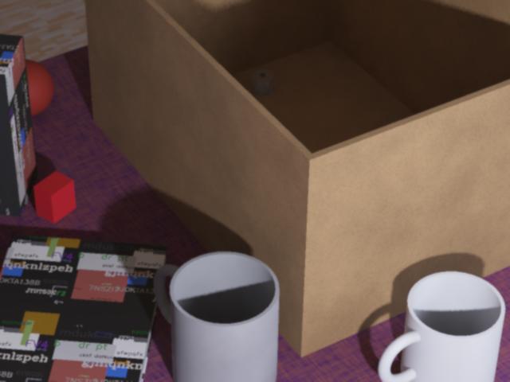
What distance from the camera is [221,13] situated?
1592mm

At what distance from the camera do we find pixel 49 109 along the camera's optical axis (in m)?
1.602

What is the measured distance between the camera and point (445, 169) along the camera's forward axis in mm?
1286

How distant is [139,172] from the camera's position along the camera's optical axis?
1521mm

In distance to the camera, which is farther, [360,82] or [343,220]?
[360,82]

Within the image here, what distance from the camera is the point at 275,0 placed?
1622 millimetres

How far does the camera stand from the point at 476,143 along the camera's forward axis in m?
1.289

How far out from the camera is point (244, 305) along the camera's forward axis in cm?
131.3

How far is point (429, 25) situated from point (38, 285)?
0.471 m

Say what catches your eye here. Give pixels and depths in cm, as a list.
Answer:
- block (54, 196): 144.3 cm

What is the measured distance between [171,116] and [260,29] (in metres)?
0.271

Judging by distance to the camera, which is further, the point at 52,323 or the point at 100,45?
the point at 100,45

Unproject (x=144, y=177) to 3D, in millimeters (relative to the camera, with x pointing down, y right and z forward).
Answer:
(-13, -110, 1512)

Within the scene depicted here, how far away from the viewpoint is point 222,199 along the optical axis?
4.463 ft

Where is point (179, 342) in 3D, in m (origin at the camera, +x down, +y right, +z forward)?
(0.125, -0.062, 1.251)

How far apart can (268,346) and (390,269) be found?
141mm

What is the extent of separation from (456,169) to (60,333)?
370mm

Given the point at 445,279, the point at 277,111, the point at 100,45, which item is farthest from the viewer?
the point at 277,111
